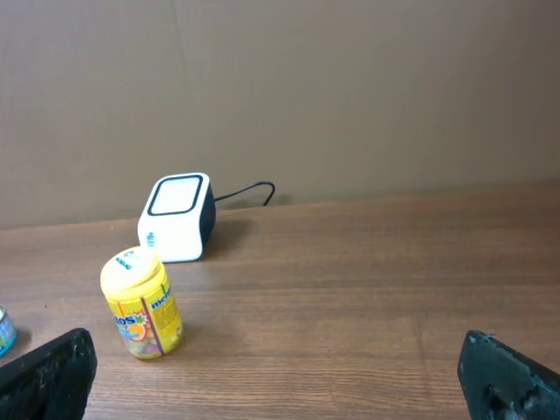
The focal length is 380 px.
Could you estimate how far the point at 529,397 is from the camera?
70 mm

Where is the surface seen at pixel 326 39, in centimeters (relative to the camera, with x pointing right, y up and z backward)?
(6.6, 24.3, -53.6)

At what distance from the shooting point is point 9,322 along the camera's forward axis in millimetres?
416

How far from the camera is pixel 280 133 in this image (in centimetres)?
60.6

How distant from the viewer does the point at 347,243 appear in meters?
0.499

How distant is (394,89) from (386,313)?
0.340 meters

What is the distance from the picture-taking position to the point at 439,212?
539mm

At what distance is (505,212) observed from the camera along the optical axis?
1.677ft

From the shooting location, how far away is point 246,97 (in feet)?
1.926

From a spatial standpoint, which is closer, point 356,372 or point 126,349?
point 356,372

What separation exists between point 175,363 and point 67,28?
0.529 metres

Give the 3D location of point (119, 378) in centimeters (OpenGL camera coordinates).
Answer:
(-14.7, -15.4, -34.4)

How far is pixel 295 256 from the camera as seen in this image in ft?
1.611

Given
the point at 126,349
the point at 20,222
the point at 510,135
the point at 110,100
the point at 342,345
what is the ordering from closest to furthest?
the point at 342,345, the point at 126,349, the point at 510,135, the point at 110,100, the point at 20,222

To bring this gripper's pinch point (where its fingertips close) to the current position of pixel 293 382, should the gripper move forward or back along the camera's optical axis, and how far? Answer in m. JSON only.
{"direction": "forward", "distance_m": 0.218}

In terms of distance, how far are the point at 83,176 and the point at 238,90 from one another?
13.22 inches

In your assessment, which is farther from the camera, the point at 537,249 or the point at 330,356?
the point at 537,249

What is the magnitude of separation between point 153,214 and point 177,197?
0.134ft

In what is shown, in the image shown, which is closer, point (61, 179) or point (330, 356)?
point (330, 356)

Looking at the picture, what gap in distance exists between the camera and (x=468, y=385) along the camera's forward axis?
0.297 feet

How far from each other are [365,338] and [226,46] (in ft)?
1.464

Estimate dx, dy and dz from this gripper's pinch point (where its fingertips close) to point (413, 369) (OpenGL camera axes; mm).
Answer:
(109, -94, -211)

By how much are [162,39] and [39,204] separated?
0.412 metres

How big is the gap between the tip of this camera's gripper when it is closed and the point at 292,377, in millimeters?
247

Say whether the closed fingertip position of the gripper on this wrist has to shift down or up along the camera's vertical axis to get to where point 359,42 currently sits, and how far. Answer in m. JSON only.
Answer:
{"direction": "up", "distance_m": 0.271}

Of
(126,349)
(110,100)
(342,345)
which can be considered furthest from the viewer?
(110,100)

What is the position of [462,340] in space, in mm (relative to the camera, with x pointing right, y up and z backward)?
(158, -112, -326)
